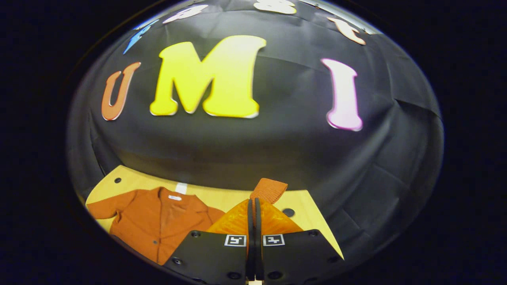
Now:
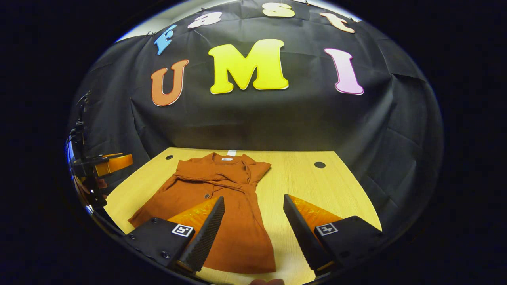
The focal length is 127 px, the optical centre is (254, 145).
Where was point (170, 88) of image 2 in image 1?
[115, 99]
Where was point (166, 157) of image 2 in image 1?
[115, 180]
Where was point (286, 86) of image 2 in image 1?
[253, 113]
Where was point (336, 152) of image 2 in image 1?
[310, 191]
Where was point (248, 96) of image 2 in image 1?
[196, 124]
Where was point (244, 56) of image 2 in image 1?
[201, 59]
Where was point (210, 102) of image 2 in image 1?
[150, 126]
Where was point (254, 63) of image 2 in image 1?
[212, 73]
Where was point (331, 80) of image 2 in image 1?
[323, 107]
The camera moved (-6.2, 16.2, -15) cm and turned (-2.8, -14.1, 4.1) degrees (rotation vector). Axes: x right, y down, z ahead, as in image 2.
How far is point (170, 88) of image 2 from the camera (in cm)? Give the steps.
In image 1: (115, 99)
Lens distortion: too large to triangulate
Estimated depth ≈ 53.0 cm
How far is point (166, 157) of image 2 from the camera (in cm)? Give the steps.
In image 1: (115, 180)
Lens distortion: too large to triangulate
Estimated depth ≈ 65.0 cm
